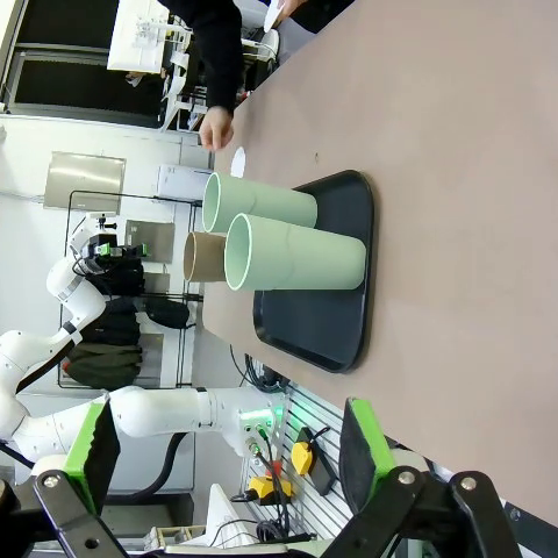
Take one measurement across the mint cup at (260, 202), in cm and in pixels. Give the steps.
Physical span ≈ 16.9 cm
Edge pixels: (204, 202), (315, 202)
Span in the image = 315 − 204 = 111 px
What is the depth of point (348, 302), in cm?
53.0
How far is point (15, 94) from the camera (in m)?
3.880
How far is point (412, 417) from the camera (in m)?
0.397
